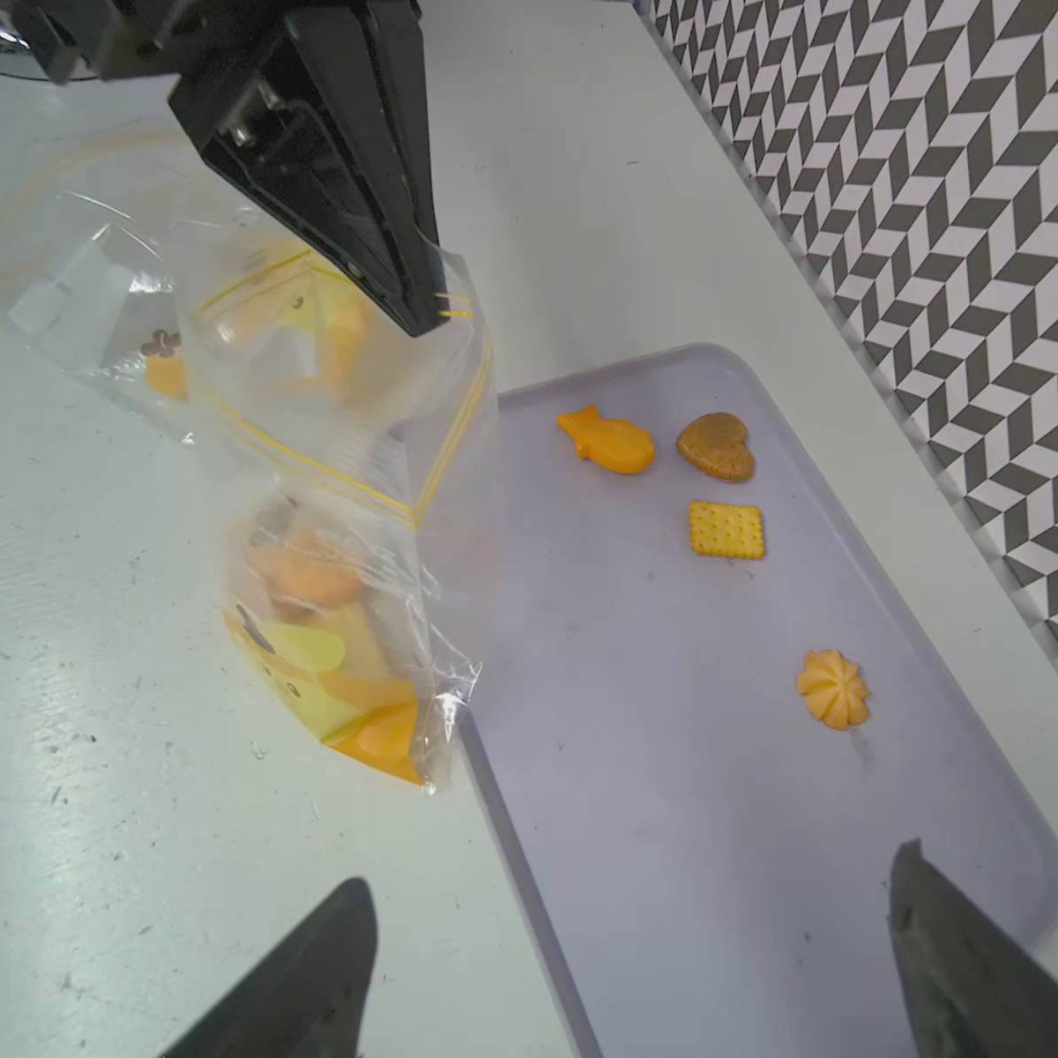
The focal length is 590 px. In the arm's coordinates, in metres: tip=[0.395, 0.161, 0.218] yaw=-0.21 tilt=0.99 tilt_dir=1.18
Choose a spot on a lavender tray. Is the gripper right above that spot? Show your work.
Lavender tray: at (666, 808)
Spot straight below the gripper: (470, 890)
Error right in the picture ≈ 0.099 m
Error up in the picture ≈ 0.038 m
Picture right, in the arm's axes = (cos(yaw), sin(yaw)) = (cos(-0.21), sin(-0.21)) = (0.978, -0.208)
Picture up, in the arm's axes = (-sin(yaw), cos(yaw)) = (0.208, 0.978)
Move = error right * picture right + error up * picture up = 0.099 * (0.978, -0.208) + 0.038 * (0.208, 0.978) = (0.105, 0.017) m
Target = tip + move = (0.395, 0.161) + (0.105, 0.017) = (0.500, 0.178) m
Length of the move = sqrt(0.105^2 + 0.017^2) = 0.106 m
Lined up (within 0.02 m)? 0.106 >= 0.02, so no
